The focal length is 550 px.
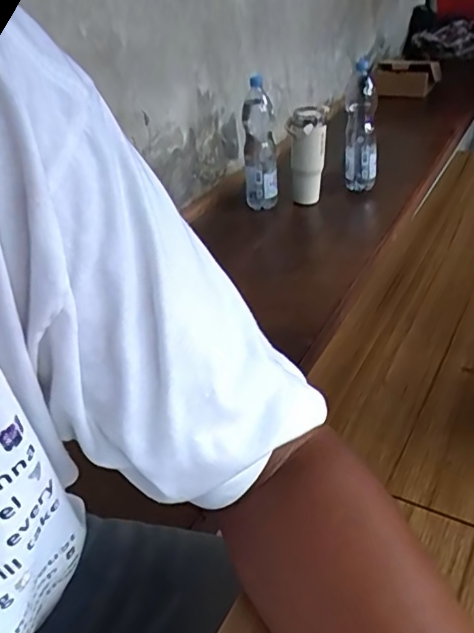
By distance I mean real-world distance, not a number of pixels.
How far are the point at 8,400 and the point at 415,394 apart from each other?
1.061 feet

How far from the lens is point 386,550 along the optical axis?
0.263m

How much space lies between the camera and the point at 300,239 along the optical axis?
1.514m

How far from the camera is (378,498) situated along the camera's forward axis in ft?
0.945

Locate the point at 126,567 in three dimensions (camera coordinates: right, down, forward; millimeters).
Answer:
(-98, 224, 483)

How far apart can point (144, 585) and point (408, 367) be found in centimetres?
29.6

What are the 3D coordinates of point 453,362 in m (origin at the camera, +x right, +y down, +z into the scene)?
(0.183, 0.039, 0.461)

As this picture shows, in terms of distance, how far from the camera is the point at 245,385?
274 millimetres

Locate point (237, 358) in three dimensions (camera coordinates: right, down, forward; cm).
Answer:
(0.0, 2.1, 27.6)

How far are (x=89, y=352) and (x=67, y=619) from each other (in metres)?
0.302

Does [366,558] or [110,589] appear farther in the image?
[110,589]

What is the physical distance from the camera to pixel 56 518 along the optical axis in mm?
296

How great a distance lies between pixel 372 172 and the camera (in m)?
1.611

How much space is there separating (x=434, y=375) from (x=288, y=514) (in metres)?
0.231

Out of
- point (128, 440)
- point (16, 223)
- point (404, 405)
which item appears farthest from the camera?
point (404, 405)

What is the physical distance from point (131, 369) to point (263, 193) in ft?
4.369

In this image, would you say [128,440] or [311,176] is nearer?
[128,440]

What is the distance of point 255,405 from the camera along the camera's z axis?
0.910 feet

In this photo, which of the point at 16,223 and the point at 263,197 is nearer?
the point at 16,223

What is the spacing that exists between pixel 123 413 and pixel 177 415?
2.6 cm

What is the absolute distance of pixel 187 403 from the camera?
259 mm

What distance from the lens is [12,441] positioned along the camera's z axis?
0.234 meters

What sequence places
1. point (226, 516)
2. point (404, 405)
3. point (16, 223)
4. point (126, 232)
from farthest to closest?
point (404, 405)
point (226, 516)
point (126, 232)
point (16, 223)
